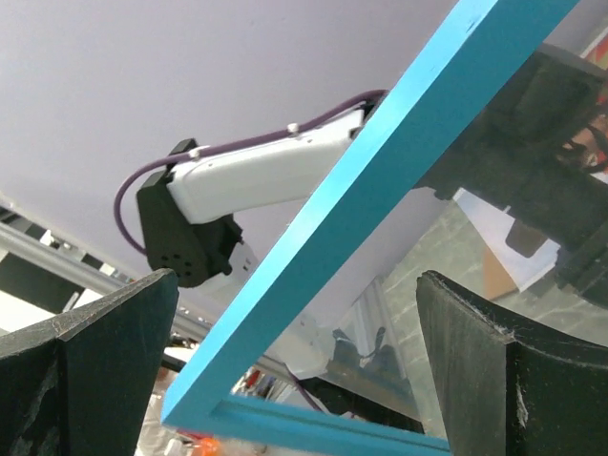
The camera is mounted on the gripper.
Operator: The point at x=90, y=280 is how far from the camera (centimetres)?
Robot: 83.1
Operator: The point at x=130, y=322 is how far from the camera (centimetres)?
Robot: 11.2
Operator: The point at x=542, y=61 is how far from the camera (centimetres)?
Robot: 26.3
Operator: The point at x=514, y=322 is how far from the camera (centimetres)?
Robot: 9.1
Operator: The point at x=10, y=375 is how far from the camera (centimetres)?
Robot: 6.9
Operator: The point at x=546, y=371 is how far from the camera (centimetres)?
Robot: 6.6
